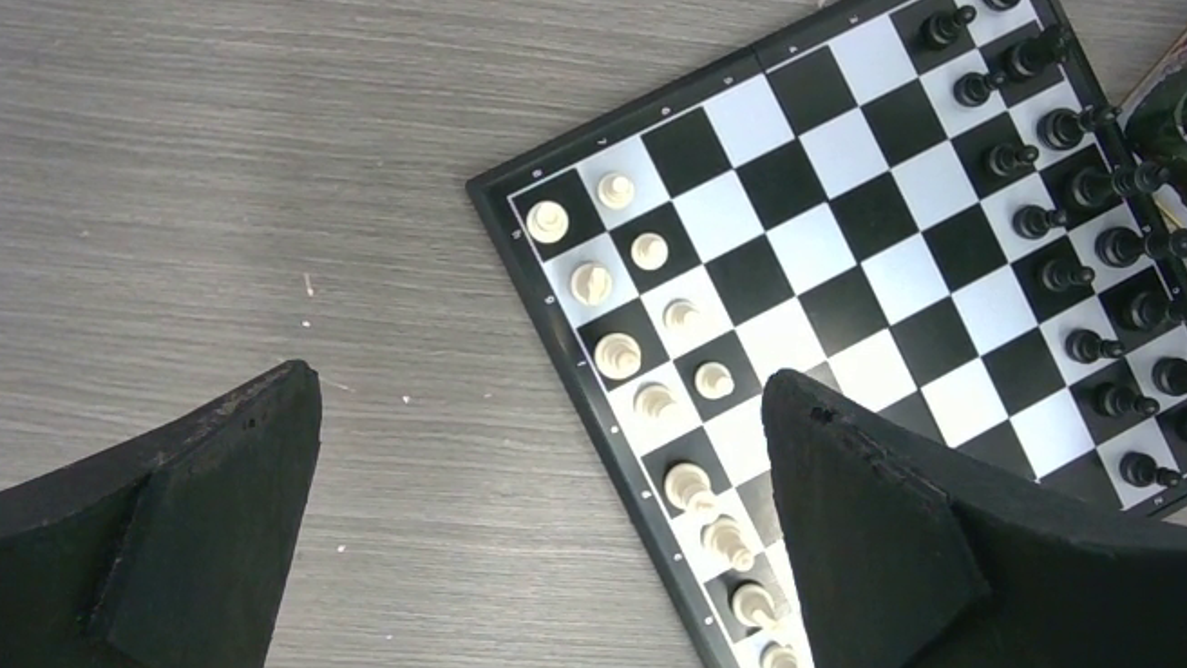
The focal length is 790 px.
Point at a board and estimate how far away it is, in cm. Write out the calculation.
Position in the image: (826, 201)
Endpoints: (605, 463), (1144, 196)
Apparent size = √((1144 − 605)² + (463 − 196)²) = 602 px
Actual size ≈ 27.6 cm
Depth = focal length × actual size / apparent size = 790 × 27.6 / 602 = 36.2 cm
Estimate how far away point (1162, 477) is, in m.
0.338
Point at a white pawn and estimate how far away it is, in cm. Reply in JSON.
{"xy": [724, 540], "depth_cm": 33.4}
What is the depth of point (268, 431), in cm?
12.1
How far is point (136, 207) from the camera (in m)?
0.346
